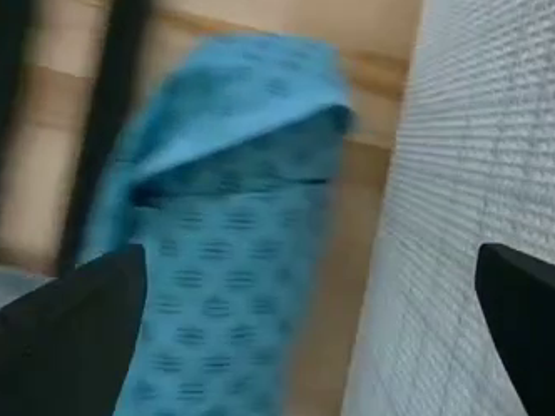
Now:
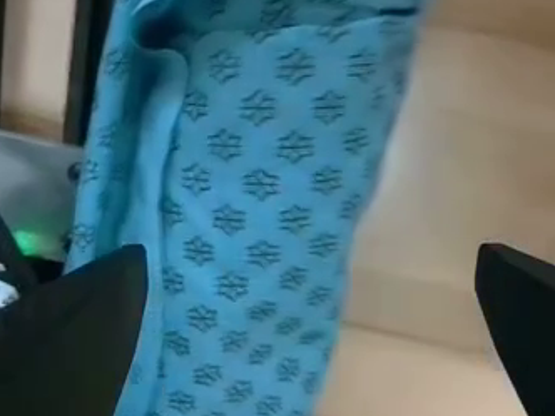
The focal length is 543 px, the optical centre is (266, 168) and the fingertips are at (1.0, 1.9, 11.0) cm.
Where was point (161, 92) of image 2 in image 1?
[138, 236]
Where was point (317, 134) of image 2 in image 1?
[258, 270]
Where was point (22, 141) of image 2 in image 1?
[13, 273]
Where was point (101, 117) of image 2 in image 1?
[89, 255]
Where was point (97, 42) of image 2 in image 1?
[84, 195]
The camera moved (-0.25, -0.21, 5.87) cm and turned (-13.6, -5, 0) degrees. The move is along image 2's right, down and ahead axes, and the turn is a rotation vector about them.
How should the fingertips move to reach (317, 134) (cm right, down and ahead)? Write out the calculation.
In image 1: (258, 270)
Lens distortion: small, but the parallax is too slight for a reliable depth
Depth ≈ 17.9 cm
Right of the camera = (x - centre x) · depth / focal length = (317 - 266) · 17.9 / 543 = 1.7 cm
Down from the camera = (y - centre y) · depth / focal length = (134 - 168) · 17.9 / 543 = -1.1 cm
Offset = (right, down, depth) - fingertips = (1.7, -1.1, 17.9) - (1.0, 1.9, 11.0) = (0.7, -3.0, 6.9) cm
Between the fingers? no
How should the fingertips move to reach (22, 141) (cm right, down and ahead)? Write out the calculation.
In image 1: (13, 273)
Lens distortion: small
Corrected for the turn = (13, 273) rotated by (13.6, 5, 0) degrees = (72, 141)
Shift in x = 72 - 22 = 50 px
Pixels from centre = 72 - 266 = -194 px
Depth = (focal length · move right - pixels from centre · move ahead) / shift = (543 · (-0.25) - (-194) · 5.87) / 50 = (-135.75 - (-1138.78)) / 50 = 1003.03 / 50 = 20.1 cm
Right of the camera = (x - centre x) · depth / focal length = (22 - 266) · 20.1 / 543 = -9.0 cm
Down from the camera = (y - centre y) · depth / focal length = (141 - 168) · 20.1 / 543 = -1.0 cm
Offset = (right, down, depth) - fingertips = (-9.0, -1.0, 20.1) - (1.0, 1.9, 11.0) = (-10.0, -2.9, 9.1) cm
Between the fingers? no
